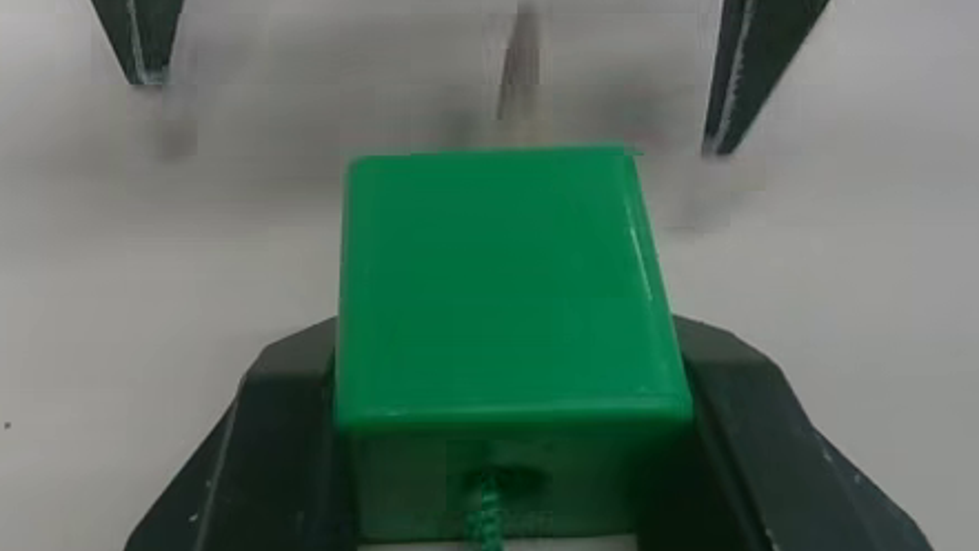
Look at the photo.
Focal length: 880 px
Operator: How far does the green block lie from the point of view of this shot?
a) 7 cm b) 26 cm c) 14 cm d) 50 cm
Robot: a
Operator: Tell me how wide the green block is. A rough figure will do.
Robot: 3 cm
